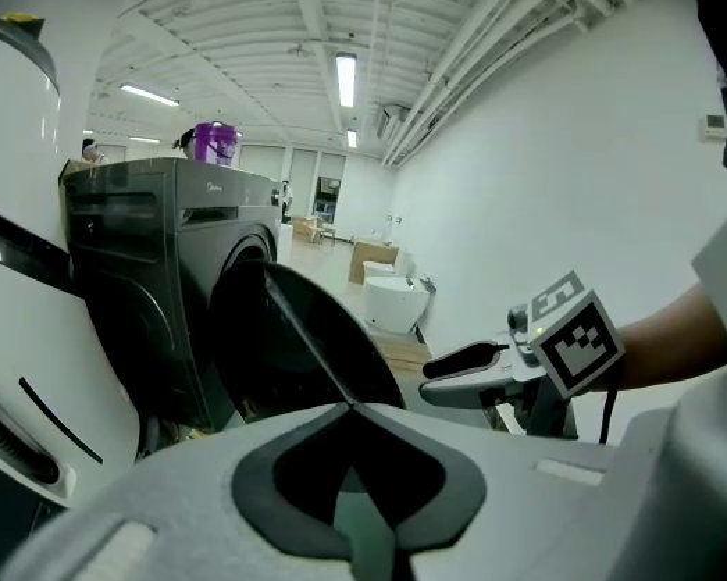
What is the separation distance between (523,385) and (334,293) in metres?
2.583

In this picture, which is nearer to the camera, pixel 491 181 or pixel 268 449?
pixel 268 449

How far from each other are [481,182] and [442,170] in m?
0.988

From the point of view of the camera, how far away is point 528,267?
99.3cm

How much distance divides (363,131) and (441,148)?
2145mm

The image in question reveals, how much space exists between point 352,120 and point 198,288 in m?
4.407

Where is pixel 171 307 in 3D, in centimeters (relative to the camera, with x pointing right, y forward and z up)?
(-40.6, 34.6, -3.2)

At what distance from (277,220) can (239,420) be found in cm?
80.3

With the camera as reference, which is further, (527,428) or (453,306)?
(453,306)

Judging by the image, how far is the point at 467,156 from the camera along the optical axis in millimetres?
1774

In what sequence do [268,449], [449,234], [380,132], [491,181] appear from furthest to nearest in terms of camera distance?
[380,132]
[449,234]
[491,181]
[268,449]

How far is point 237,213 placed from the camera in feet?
1.525

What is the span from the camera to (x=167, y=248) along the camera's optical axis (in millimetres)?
299

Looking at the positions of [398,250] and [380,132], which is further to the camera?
[380,132]

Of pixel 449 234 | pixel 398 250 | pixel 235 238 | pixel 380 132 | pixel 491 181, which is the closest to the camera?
pixel 235 238

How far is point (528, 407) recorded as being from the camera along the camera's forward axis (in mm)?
159

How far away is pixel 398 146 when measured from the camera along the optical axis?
12.170 feet

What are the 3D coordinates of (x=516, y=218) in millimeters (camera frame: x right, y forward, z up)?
(937, 1126, 445)

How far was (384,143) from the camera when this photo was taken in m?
4.123

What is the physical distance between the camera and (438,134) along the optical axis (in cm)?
258.1

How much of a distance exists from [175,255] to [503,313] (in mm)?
1432

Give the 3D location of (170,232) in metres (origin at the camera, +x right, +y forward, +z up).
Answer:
(-0.346, 0.289, 0.111)

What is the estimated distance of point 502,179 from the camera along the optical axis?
1280mm
